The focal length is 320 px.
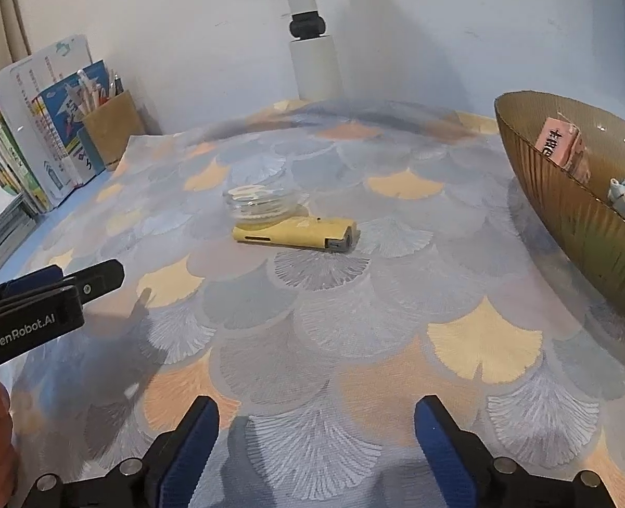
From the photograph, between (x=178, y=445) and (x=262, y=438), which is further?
(x=262, y=438)

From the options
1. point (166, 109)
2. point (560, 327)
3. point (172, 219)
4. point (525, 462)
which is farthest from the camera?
point (166, 109)

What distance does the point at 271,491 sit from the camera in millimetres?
94

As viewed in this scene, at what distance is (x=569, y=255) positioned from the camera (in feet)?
0.413

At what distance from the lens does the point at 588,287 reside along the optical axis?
13.5cm

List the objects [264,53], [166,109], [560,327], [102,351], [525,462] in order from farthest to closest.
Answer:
[166,109]
[264,53]
[102,351]
[560,327]
[525,462]

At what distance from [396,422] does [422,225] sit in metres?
0.126

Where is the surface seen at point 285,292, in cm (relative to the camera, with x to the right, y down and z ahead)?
(-1.4, 2.1, 17.1)

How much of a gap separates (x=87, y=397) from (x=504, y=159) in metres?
0.364

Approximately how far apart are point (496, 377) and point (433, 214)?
118mm

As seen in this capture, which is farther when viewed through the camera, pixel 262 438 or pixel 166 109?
pixel 166 109

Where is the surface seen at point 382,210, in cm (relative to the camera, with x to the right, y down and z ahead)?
(4.7, -3.0, 21.4)

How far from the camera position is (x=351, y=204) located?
225 millimetres

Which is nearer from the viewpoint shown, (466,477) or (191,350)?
(466,477)

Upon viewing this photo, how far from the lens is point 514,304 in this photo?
5.42 inches

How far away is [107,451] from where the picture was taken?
11.2cm

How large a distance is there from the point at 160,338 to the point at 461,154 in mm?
276

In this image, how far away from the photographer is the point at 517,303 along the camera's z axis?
0.138 m

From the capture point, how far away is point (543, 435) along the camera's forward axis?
0.285ft

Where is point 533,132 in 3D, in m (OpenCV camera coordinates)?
(0.161, -0.100, 0.187)

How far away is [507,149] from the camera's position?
0.150 metres

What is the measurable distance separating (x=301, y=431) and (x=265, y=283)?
0.289 ft

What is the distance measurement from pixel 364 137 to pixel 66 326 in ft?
0.861
